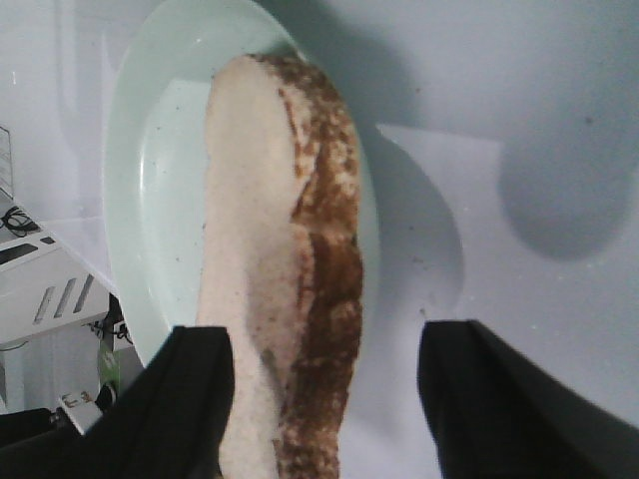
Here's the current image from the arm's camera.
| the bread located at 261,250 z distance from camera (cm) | 13.2 |
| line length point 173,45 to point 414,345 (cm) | 16.2 |
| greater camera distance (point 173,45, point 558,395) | point 173,45 |
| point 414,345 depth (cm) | 15.4 |
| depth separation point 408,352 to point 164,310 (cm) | 10.8 |
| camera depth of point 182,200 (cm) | 24.1 |
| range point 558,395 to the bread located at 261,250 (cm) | 7.8 |
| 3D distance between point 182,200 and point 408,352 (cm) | 13.8 |
